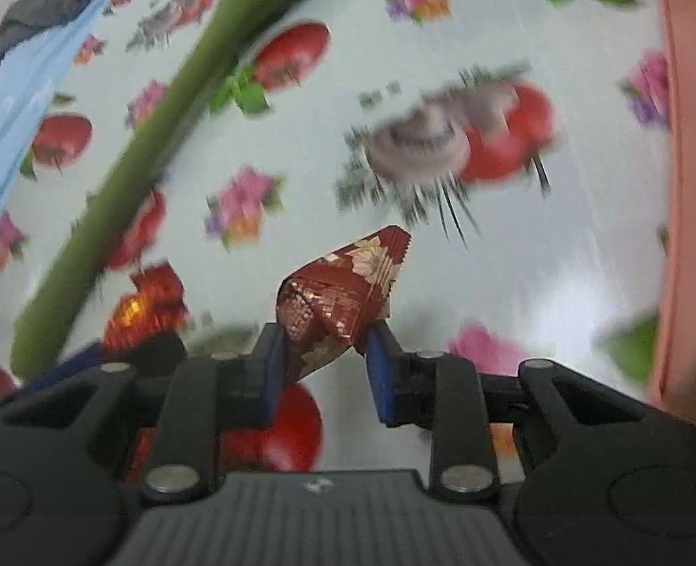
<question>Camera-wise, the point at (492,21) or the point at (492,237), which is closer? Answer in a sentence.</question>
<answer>Looking at the point at (492,21) and the point at (492,237), the camera sits closer to the point at (492,237).</answer>
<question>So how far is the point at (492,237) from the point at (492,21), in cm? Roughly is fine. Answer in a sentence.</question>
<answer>The estimated distance from the point at (492,21) to the point at (492,237) is 15cm.</answer>
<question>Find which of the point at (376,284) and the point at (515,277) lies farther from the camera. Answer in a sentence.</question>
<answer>Of the point at (376,284) and the point at (515,277), the camera is farther from the point at (515,277).</answer>
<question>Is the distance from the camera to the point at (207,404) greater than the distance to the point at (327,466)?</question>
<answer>No.</answer>
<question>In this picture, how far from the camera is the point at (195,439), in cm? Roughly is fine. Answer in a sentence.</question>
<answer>The distance between the lens and the point at (195,439) is 7cm.</answer>
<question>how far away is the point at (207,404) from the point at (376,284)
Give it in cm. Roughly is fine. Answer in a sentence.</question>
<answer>The distance from the point at (376,284) to the point at (207,404) is 8cm.</answer>
